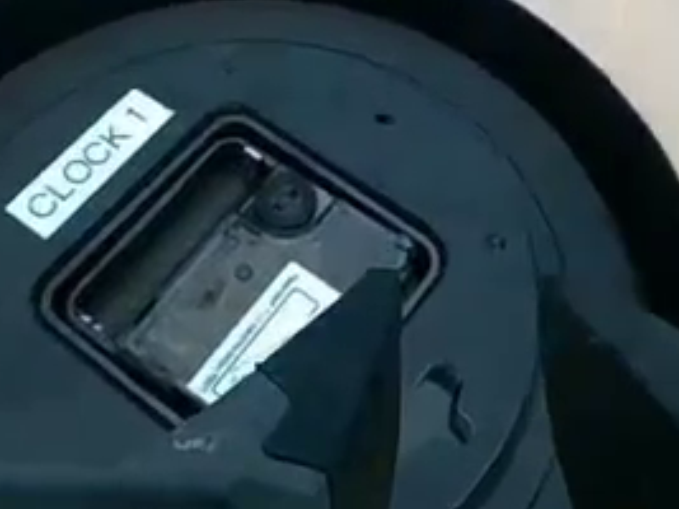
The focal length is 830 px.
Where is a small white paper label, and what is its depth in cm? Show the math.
Position in the image: (47, 202)
Edges: (24, 225), (154, 99)
Apparent size = √((154 - 24)² + (225 - 99)²) = 181 px
True size ≈ 4.2 cm
Depth = focal length · true size / apparent size = 830 · 4.2 / 181 = 19.3 cm
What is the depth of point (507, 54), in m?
0.226
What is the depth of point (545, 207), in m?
0.203
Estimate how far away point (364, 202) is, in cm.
19.3
